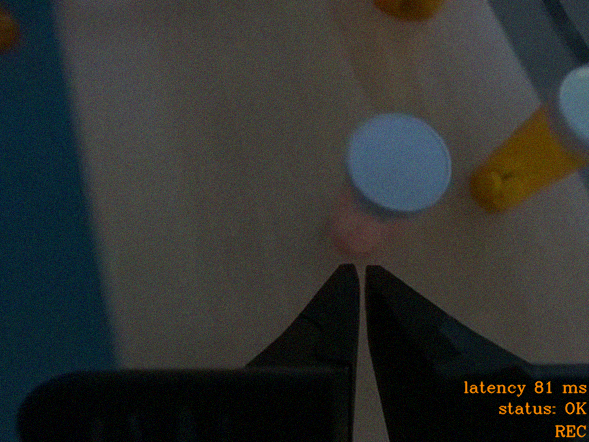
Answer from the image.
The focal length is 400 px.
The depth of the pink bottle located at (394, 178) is 3.7 inches.
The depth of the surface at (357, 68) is 7.0 inches.
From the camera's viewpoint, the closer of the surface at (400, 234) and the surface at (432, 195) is the surface at (432, 195).
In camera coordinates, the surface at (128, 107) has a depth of 6.6 inches.
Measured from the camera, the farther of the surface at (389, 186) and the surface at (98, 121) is the surface at (98, 121).
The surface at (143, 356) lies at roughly 5.5 inches from the camera.
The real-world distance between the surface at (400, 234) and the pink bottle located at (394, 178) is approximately 2.5 inches.
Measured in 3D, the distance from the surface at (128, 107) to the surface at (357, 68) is 3.9 inches.
